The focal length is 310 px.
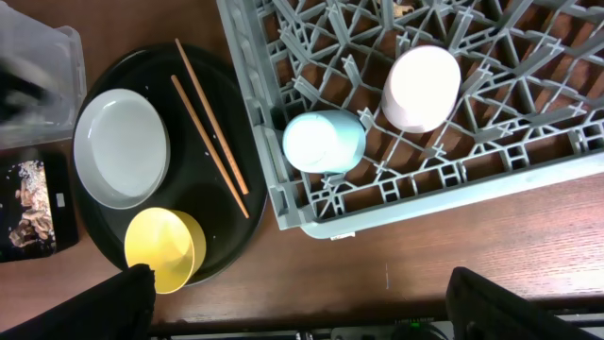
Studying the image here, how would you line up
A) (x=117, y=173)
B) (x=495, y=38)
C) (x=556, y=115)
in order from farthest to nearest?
1. (x=117, y=173)
2. (x=495, y=38)
3. (x=556, y=115)

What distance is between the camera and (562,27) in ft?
1.043

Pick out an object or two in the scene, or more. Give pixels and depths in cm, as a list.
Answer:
- blue cup [324,142]: 28.8 cm
- pale pink cup [422,87]: 26.0 cm

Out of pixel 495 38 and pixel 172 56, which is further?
pixel 172 56

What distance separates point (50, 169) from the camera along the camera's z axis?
1.660 ft

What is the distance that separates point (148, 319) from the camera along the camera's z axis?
3.64 inches

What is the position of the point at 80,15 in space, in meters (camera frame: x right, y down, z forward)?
(-0.378, -0.265, 0.524)

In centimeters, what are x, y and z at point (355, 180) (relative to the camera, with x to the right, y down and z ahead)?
(6.9, 1.4, 37.9)

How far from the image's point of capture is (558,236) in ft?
1.061

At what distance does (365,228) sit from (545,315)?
29.6 centimetres

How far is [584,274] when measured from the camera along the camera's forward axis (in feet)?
1.040

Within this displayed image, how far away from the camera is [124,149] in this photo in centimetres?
49.2

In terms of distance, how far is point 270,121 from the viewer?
33.8 cm

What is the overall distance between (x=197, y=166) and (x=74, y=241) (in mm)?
281

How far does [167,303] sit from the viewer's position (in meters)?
0.479

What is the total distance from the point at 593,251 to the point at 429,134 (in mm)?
202

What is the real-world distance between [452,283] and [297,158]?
8.51 inches

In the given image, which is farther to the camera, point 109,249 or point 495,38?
point 109,249
